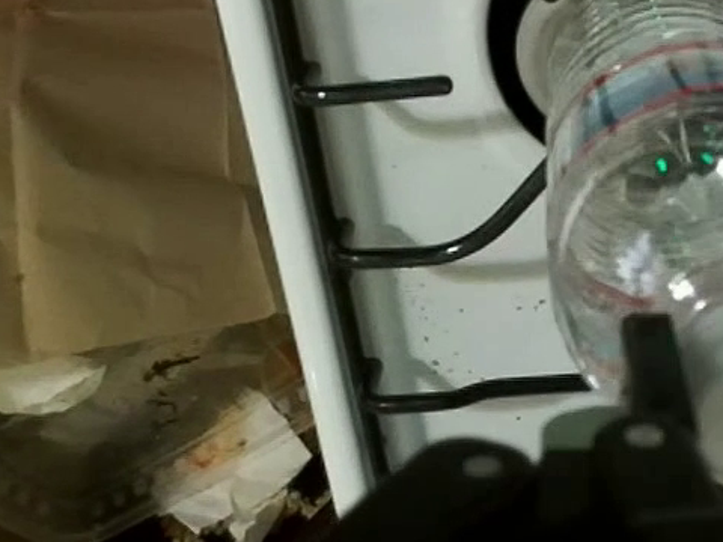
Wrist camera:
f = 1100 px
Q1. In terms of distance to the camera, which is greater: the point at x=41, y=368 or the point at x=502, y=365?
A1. the point at x=41, y=368

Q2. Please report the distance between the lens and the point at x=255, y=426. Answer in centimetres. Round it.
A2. 69 cm

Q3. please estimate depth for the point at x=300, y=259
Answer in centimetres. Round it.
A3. 41 cm

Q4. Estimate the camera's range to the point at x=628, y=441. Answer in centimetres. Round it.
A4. 12 cm

